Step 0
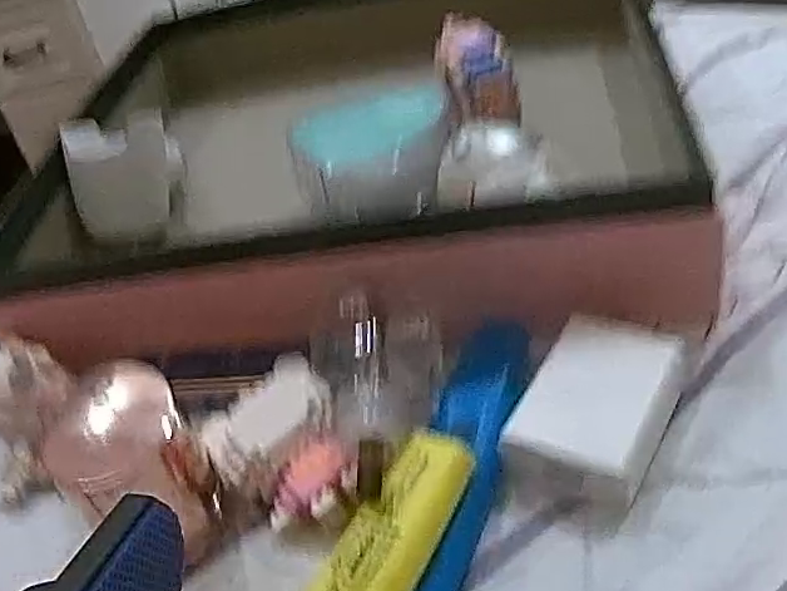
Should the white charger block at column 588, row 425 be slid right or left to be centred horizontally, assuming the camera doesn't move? Left
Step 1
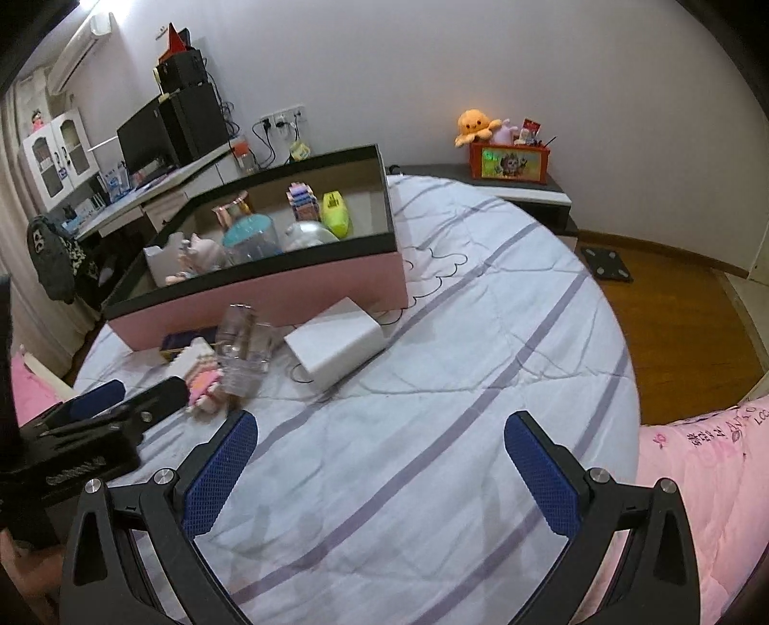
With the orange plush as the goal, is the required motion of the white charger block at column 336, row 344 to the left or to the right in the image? Right
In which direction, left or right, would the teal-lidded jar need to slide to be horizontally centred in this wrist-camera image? Right
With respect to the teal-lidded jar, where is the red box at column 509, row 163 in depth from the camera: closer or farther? Farther
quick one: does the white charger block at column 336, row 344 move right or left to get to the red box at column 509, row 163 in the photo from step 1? Right
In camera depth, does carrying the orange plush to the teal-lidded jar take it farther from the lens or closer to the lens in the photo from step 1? Closer
